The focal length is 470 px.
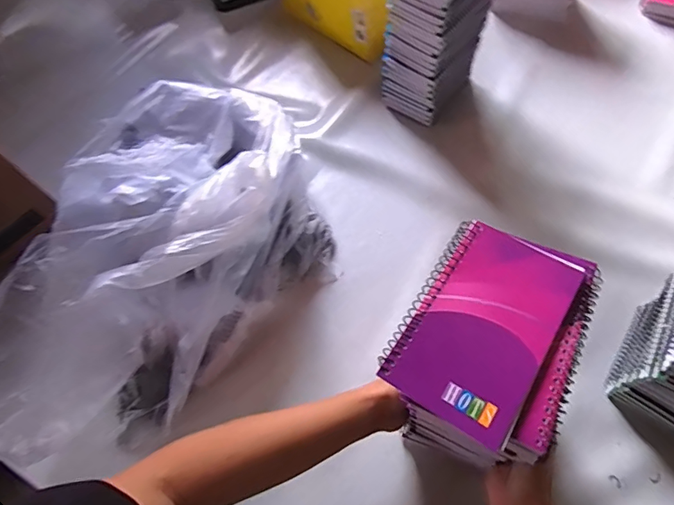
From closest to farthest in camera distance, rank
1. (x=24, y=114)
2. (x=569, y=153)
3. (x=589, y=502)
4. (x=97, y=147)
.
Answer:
(x=589, y=502) → (x=97, y=147) → (x=569, y=153) → (x=24, y=114)

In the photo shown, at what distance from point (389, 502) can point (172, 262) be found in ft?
1.101

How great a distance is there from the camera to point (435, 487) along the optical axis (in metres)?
0.482

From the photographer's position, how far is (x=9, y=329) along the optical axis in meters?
0.478

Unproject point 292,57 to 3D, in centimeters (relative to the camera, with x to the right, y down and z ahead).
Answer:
(-7.5, -33.7, 81.3)

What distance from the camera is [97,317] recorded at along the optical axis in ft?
1.634

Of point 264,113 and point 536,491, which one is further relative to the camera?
point 264,113

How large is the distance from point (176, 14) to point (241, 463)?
2.626ft

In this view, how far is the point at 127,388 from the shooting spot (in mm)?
527

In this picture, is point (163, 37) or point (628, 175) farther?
point (163, 37)

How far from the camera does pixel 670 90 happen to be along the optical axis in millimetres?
702

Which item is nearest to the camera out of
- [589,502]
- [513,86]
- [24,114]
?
[589,502]

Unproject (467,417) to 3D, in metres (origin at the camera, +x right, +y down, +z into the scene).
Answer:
(0.076, 0.096, 0.266)

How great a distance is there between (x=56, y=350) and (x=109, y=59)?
0.576 m

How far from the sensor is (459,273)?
1.011ft

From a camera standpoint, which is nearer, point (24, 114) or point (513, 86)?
point (513, 86)

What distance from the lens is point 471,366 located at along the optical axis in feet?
0.920

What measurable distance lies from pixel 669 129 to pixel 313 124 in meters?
0.543

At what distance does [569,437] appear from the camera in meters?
0.516

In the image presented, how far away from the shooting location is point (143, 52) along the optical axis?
0.820 metres

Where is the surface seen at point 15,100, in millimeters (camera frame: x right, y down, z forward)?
(-536, -255, 824)

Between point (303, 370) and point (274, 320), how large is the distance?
0.230ft

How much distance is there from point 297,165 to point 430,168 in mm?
215
